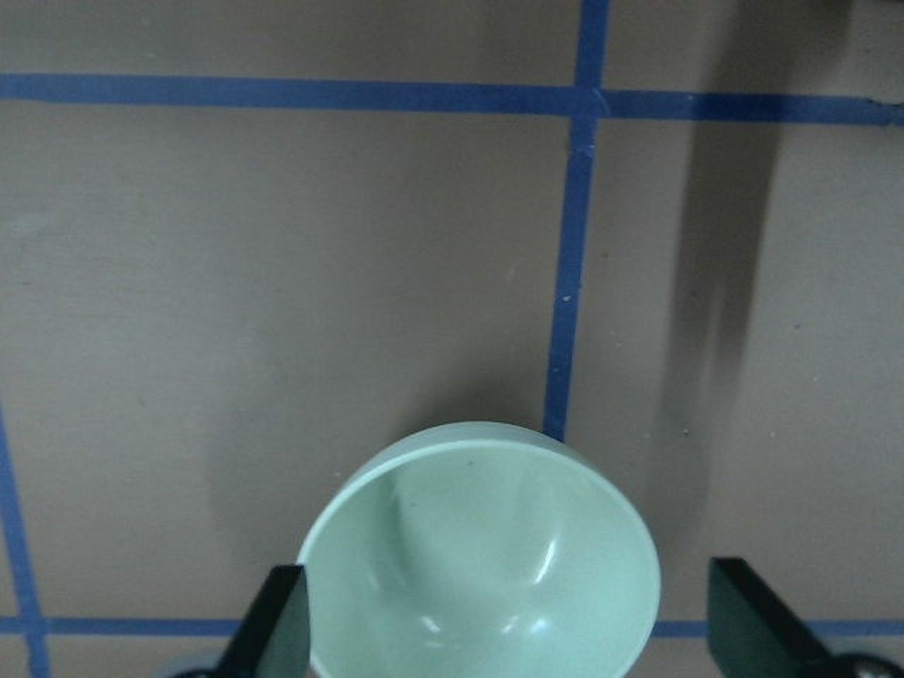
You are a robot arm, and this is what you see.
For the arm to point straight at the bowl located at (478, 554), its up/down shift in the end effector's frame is 53 millimetres down.
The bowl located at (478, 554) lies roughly 139 millimetres from the fingertips.
